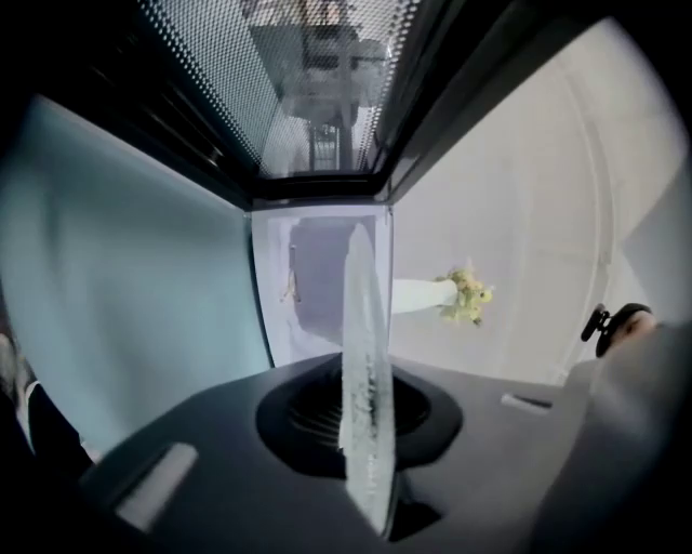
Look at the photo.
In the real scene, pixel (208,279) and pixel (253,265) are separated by 11 centimetres, point to point.
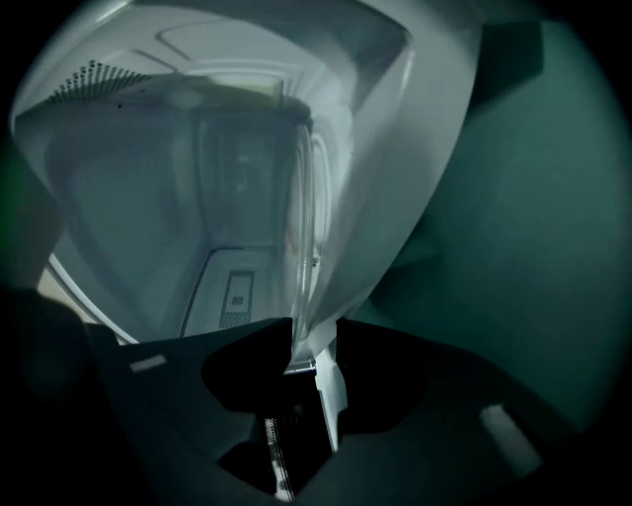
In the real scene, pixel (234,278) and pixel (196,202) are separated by 18 centimetres, point to point.
